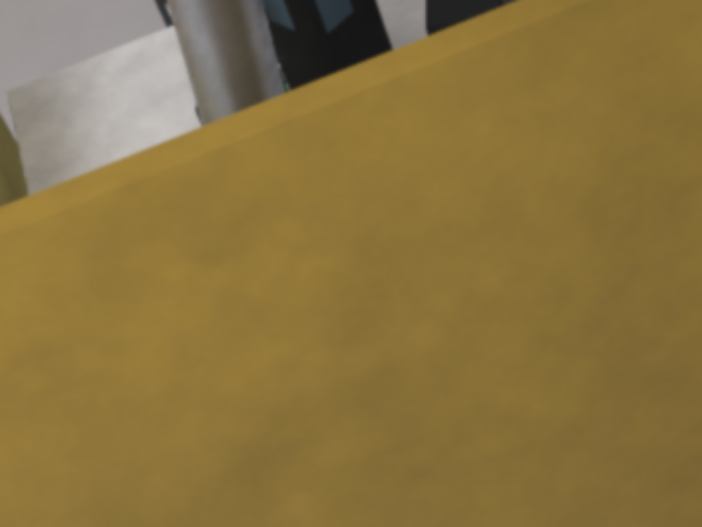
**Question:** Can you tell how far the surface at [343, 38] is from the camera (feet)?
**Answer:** 4.8 ft

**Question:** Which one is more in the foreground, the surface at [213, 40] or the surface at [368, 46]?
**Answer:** The surface at [213, 40]

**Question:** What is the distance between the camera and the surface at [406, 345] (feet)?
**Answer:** 3.0 ft

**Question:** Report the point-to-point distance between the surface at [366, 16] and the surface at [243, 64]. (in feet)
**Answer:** 1.3 ft

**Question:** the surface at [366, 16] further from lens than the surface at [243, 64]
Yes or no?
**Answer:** Yes

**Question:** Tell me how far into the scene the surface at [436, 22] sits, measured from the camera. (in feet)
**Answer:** 5.1 ft

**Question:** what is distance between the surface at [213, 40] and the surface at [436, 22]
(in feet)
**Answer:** 1.6 ft

